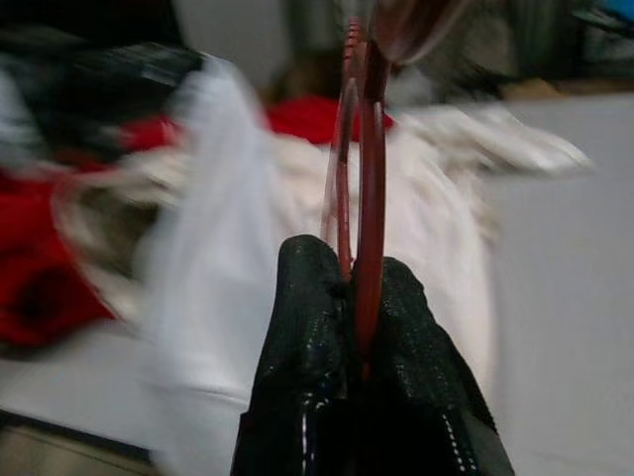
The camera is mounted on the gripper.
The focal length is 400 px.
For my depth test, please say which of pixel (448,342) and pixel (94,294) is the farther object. Pixel (94,294) sits farther back.
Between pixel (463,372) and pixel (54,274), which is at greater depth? I think pixel (54,274).
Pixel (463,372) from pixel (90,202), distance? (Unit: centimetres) Straight line: 31.9cm.
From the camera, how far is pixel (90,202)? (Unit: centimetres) Approximately 30.7cm.
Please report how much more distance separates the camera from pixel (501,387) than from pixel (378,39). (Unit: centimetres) Depth difference is 14.6cm.
